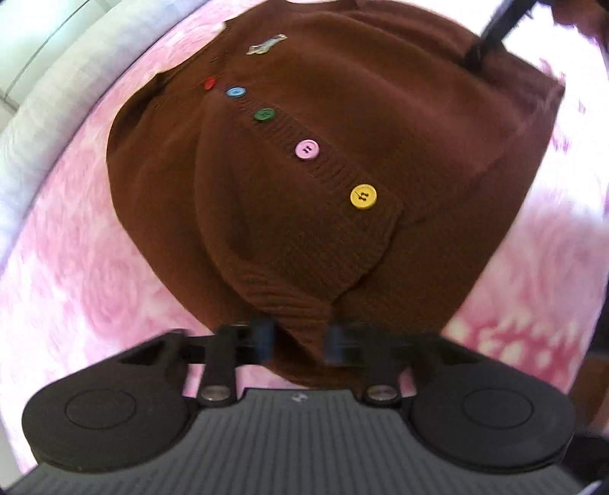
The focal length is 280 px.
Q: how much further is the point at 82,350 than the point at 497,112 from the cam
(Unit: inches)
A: 1.3 inches
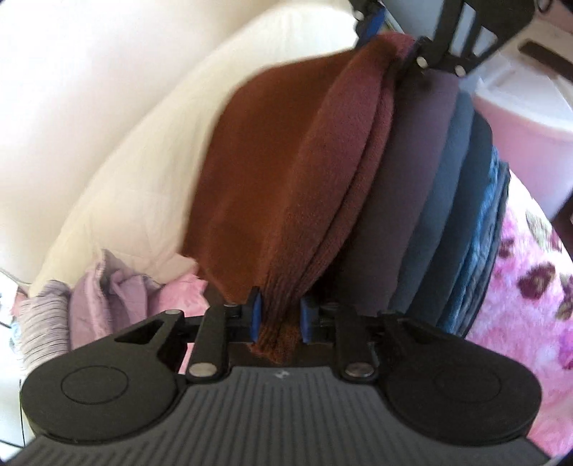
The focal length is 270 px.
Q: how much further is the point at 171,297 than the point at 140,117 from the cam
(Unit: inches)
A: 2.9 inches
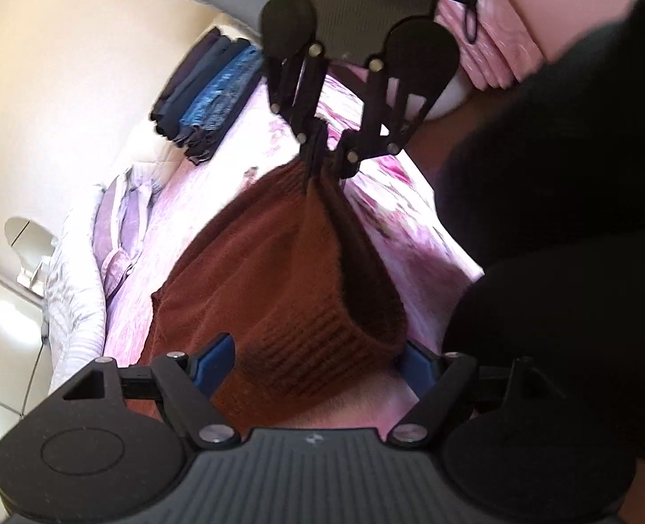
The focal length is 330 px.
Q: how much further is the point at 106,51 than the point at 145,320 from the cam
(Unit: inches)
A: 19.7 inches
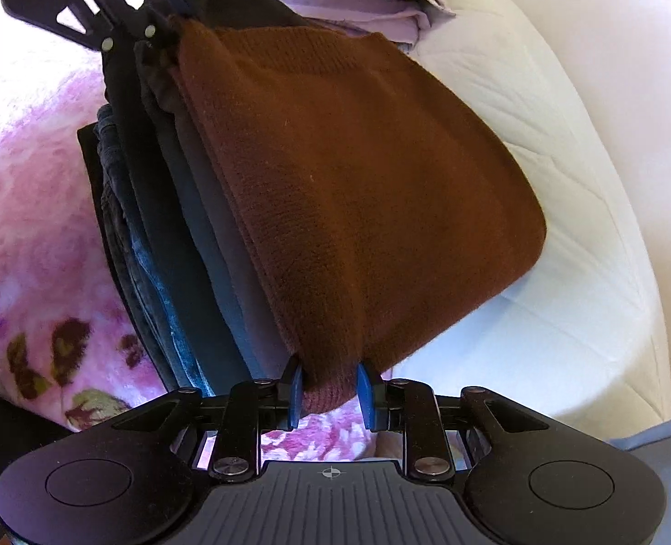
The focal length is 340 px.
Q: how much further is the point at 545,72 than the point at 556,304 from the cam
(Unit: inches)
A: 4.6 inches
